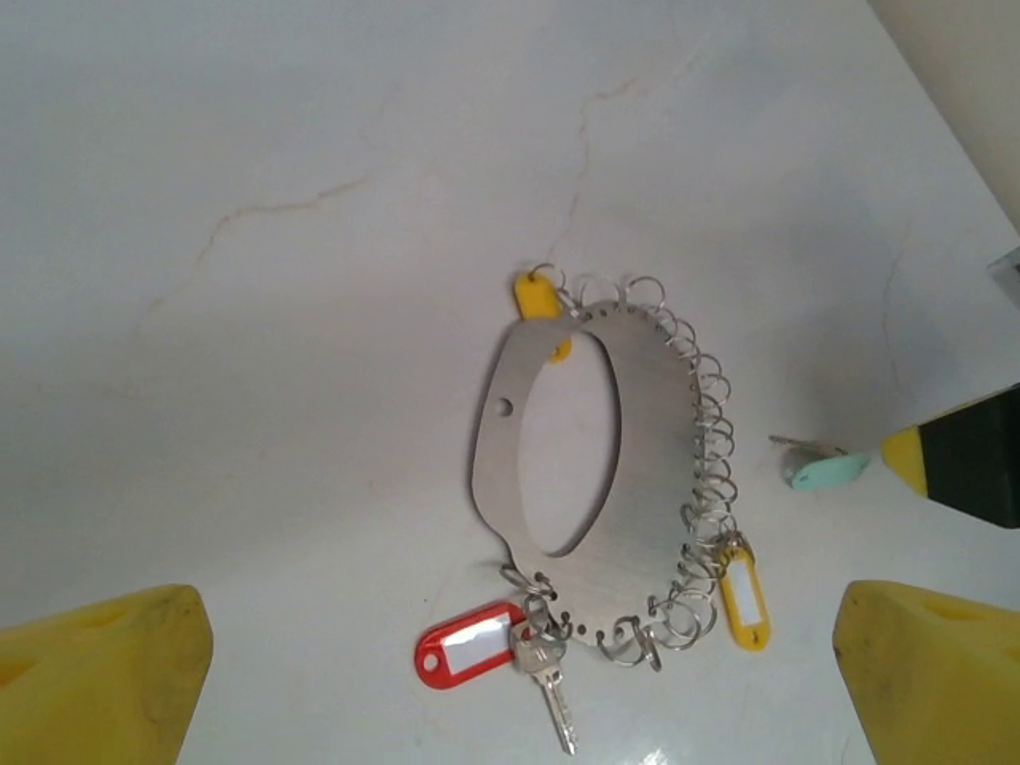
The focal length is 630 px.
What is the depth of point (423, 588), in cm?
24.4
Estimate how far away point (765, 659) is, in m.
0.30
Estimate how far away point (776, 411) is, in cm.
36.5
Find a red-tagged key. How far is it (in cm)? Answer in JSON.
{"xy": [470, 644], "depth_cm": 24.2}
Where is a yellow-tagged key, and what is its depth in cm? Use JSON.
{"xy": [741, 600], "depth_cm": 30.2}
